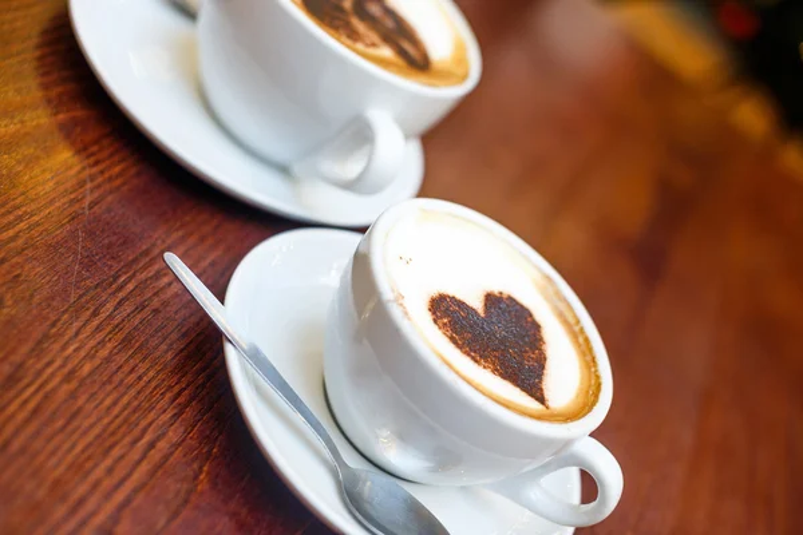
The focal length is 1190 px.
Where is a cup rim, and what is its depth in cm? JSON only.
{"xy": [443, 367], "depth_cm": 35.1}
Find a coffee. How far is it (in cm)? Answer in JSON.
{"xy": [491, 314], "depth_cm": 40.1}
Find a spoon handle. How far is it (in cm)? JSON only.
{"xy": [250, 352], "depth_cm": 37.1}
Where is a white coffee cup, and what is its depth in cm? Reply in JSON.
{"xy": [447, 405], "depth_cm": 35.3}
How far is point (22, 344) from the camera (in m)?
0.35
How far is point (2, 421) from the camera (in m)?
0.34
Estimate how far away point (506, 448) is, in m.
0.36
